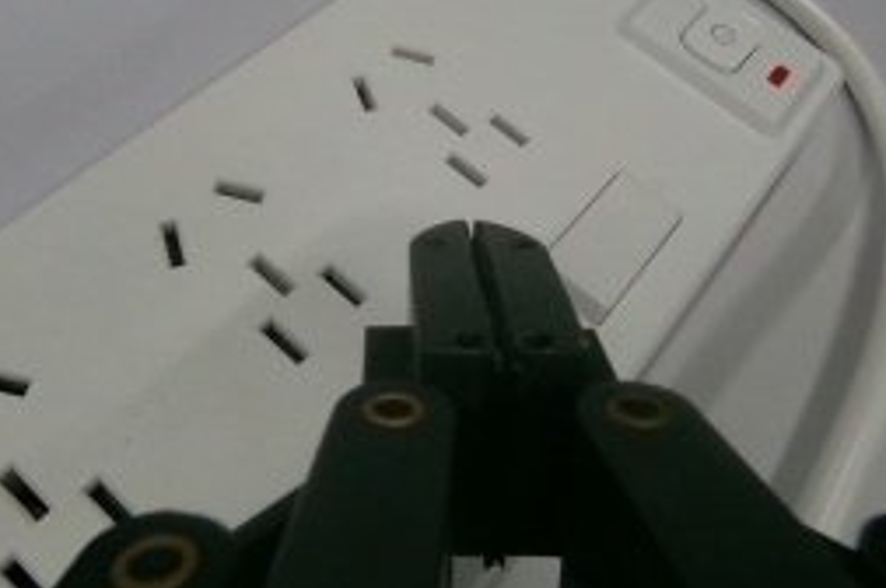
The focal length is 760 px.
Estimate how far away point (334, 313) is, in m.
0.114
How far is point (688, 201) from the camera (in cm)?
13.5
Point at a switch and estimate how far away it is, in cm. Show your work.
Location: (719, 40)
Edges: (701, 18), (746, 57)
Span in the image = √((746 − 701)² + (57 − 18)²) = 60 px
Physical span ≈ 1.2 cm
Distance from the camera = focal length × physical span / span in the image = 760 × 1.2 / 60 = 15.2 cm
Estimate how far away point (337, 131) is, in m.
0.131
